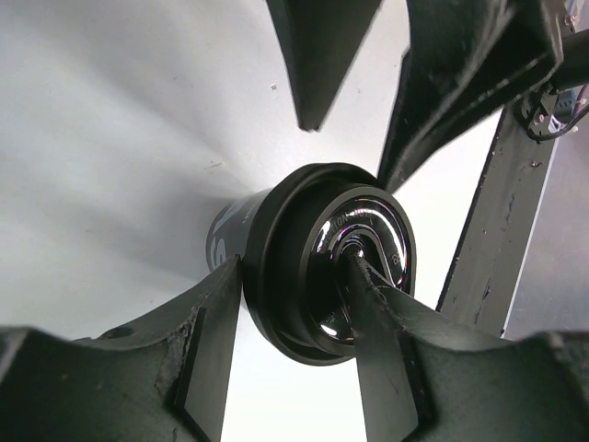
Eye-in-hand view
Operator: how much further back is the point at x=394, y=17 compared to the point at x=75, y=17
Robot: 12.7 cm
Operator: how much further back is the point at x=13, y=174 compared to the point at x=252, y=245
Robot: 3.5 cm
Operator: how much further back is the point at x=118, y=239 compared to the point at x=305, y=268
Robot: 6.8 cm
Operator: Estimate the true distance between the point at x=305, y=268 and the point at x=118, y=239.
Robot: 12.3 cm
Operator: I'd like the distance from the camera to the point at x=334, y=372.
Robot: 28.1 cm
